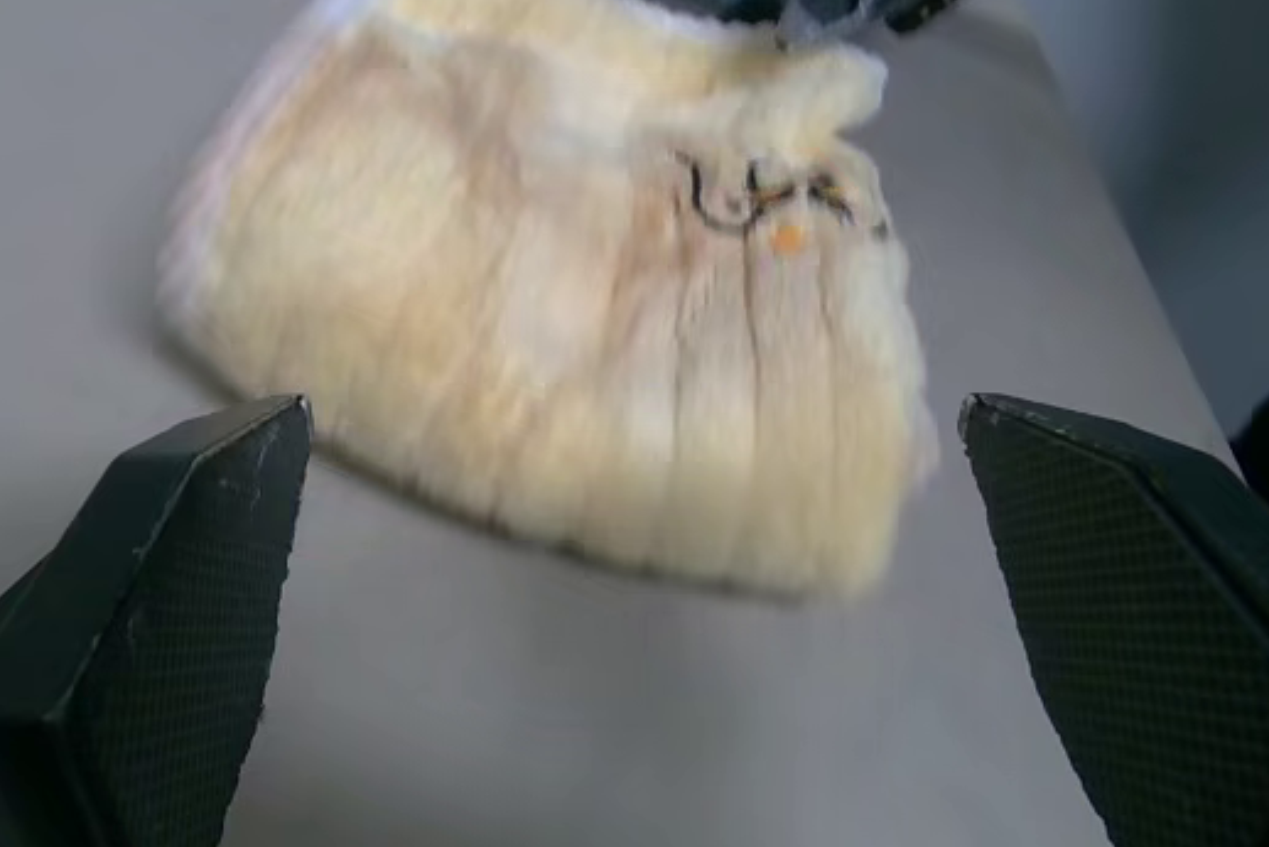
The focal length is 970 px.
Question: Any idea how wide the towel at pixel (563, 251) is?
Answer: 12.7 cm

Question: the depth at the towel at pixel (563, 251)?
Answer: 16.6 cm

